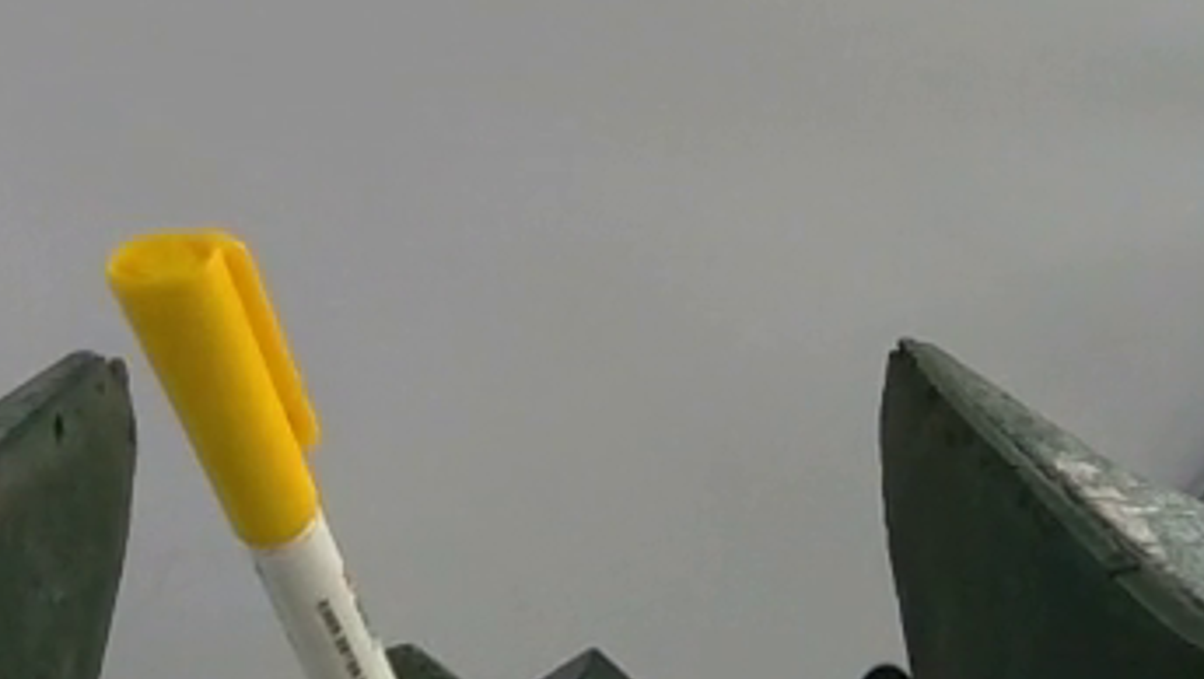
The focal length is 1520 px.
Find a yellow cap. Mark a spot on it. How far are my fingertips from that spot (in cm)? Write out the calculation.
Where the fingertips would meet: pixel (501, 380), depth ~ 14.9 cm
Yellow cap: pixel (183, 274), depth ~ 15.8 cm
Ahead = object depth - fingertip depth = 15.8 - 14.9 = 0.9 cm
Right of the fingertips ~ -3.3 cm
Down from the fingertips ~ -1.0 cm
Distance = sqrt(ahead**2 + right**2 + down**2) = sqrt(0.9**2 + (-3.3)**2 + (-1.0)**2) = 3.6 cm
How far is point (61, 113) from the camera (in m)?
0.782
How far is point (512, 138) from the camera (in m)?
0.789
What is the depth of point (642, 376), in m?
0.798
